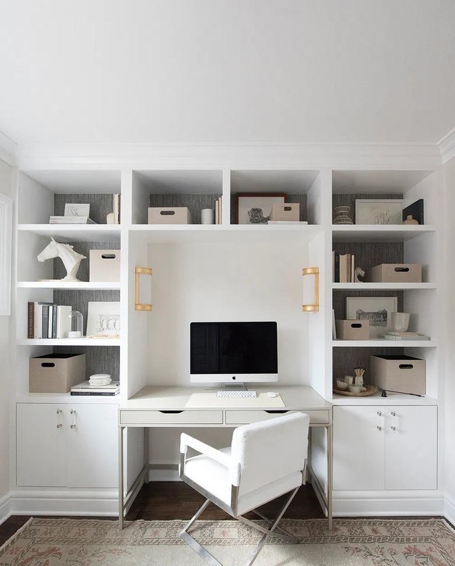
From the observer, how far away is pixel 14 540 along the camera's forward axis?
232 cm

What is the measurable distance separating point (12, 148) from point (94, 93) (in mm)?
1036

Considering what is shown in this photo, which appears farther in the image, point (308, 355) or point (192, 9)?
point (308, 355)

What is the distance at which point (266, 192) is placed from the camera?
3148 mm

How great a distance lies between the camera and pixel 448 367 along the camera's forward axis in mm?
2605

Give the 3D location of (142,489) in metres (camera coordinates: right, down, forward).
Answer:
(-0.68, 1.63, 2.96)

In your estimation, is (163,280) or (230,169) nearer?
(230,169)

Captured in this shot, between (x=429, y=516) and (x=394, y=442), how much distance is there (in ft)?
1.83

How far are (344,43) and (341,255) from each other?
148 cm

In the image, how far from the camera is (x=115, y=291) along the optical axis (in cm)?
312

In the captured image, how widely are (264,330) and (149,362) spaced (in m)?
1.02

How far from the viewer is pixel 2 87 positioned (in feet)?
6.23

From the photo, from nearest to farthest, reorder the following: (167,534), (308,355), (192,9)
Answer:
1. (192,9)
2. (167,534)
3. (308,355)

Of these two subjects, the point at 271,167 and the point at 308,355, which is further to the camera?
the point at 308,355

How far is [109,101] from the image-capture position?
2.02 meters

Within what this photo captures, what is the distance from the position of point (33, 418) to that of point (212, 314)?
59.6 inches

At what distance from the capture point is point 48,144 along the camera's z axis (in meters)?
2.62

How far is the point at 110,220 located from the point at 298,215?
1377 millimetres

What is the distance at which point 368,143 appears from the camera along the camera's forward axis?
2588 mm

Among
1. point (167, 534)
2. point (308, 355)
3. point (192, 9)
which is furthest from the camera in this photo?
point (308, 355)

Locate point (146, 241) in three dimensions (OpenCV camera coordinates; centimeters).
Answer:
(-67, -35, 309)

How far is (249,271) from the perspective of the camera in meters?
3.18

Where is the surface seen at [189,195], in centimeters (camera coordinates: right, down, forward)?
(-33, -75, 323)
